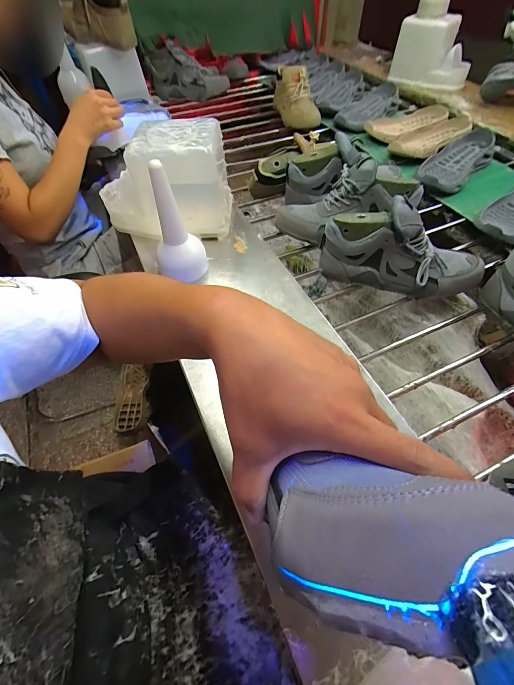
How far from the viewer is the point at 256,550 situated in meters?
0.318

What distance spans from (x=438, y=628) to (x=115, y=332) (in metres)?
0.290

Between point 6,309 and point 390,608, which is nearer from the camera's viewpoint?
point 390,608

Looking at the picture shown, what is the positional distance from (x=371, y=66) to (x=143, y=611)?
1.750m

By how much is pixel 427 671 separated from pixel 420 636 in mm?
244

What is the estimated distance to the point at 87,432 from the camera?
44.33 inches

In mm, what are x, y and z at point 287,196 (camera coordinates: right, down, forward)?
(71, -345, 706)

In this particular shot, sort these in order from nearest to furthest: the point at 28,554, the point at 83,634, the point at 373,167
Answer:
the point at 28,554, the point at 83,634, the point at 373,167

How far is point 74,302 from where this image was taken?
286 millimetres

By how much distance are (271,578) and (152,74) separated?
1.614 meters

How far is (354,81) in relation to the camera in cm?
109.4

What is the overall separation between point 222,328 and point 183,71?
1.400m

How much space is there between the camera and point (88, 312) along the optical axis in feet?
0.970

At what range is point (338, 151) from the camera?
0.628 m

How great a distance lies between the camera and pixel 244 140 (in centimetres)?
93.9

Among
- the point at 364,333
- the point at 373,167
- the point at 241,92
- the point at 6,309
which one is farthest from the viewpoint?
the point at 241,92

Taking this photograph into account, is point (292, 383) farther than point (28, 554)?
No

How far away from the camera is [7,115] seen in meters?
0.601

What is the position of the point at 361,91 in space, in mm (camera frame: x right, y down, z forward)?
(378, -912, 1084)

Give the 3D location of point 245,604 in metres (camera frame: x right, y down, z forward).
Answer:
(-0.015, 0.332, 0.378)

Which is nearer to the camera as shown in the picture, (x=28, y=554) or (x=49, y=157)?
(x=28, y=554)

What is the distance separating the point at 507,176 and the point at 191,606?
44.84 inches

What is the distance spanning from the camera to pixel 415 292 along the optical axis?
1.749 ft
